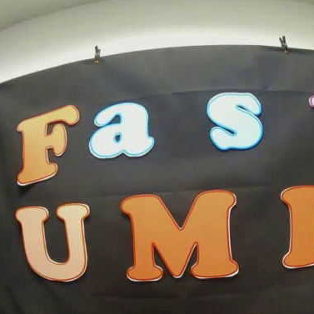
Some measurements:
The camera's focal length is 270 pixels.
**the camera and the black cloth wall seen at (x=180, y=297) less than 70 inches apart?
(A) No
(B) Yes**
(B) Yes

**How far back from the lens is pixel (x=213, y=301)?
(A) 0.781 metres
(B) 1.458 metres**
(A) 0.781 metres

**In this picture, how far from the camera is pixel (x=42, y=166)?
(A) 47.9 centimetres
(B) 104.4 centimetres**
(B) 104.4 centimetres

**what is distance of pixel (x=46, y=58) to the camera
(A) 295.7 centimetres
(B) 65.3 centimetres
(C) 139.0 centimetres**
(C) 139.0 centimetres

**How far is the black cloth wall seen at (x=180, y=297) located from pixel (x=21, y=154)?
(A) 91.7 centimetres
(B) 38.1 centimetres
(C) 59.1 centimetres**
(A) 91.7 centimetres

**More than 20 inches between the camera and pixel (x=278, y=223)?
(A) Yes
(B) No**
(A) Yes

